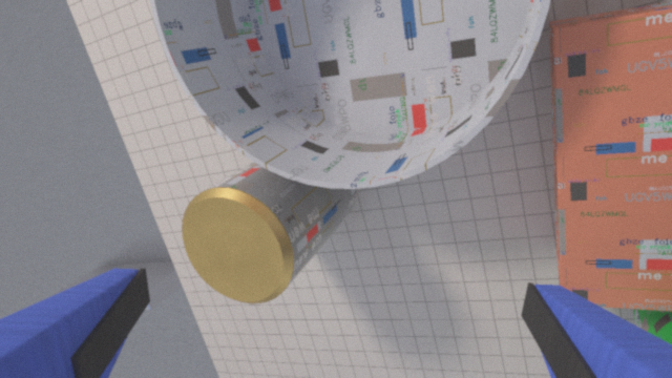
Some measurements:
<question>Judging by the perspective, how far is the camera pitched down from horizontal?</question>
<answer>59°</answer>
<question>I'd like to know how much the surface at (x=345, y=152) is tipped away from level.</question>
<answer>87°</answer>
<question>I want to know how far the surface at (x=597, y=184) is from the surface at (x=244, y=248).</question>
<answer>183mm</answer>
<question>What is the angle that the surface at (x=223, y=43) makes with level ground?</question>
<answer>87°</answer>
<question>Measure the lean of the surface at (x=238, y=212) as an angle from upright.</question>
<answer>90°</answer>
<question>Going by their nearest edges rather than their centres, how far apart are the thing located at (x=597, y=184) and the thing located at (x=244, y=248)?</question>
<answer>131mm</answer>
